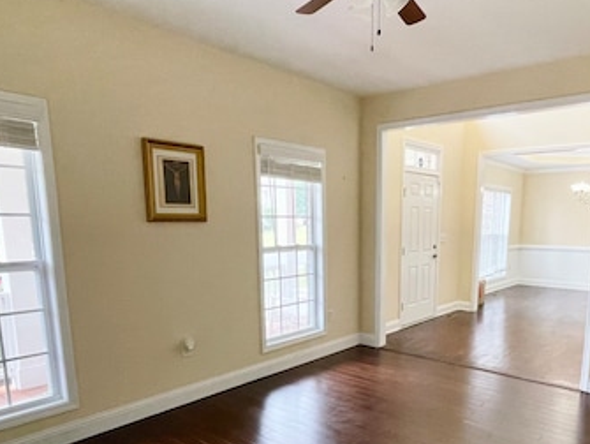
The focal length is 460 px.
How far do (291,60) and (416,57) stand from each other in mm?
1027

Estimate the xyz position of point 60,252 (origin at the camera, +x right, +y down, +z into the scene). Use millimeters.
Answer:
(-1377, 224, 3054)

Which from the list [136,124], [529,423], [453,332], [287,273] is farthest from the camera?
[453,332]

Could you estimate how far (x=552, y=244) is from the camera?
8.79m

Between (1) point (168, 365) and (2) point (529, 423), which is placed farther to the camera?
(1) point (168, 365)

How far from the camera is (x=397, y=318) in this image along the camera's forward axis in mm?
5622

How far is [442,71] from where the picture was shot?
4.09 m

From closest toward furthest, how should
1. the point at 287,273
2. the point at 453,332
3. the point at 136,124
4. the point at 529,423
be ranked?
the point at 529,423 → the point at 136,124 → the point at 287,273 → the point at 453,332

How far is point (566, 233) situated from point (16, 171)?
29.5 feet

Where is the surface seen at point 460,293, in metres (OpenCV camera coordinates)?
(2.59, 1.11, 6.72)

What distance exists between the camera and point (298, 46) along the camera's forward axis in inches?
149

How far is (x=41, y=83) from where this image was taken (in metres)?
3.06

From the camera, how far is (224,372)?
387 centimetres

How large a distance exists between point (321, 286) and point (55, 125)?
262cm

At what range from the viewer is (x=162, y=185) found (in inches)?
139

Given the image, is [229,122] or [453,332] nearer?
[229,122]

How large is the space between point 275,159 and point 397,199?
6.27 ft

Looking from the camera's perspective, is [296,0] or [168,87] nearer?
[296,0]

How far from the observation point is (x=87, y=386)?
10.3 ft

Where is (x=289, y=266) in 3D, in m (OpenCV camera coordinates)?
(-0.02, 0.46, 4.52)

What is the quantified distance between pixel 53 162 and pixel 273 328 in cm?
219

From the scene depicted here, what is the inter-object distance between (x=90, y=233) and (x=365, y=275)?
2857 mm

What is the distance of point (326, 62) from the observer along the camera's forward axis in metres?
4.09
